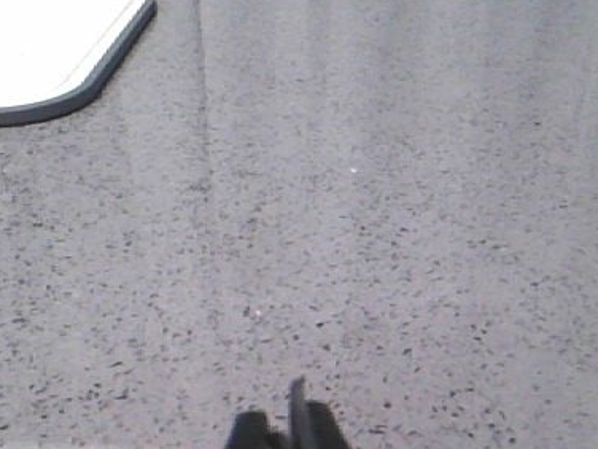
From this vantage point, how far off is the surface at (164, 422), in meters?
0.203 m.
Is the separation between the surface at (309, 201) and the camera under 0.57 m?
Yes.
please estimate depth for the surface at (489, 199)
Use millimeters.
312 mm.
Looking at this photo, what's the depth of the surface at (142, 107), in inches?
15.5 in.
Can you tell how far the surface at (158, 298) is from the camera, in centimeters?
25.1 cm.
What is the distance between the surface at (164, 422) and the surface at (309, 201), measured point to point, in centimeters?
12.8 cm.
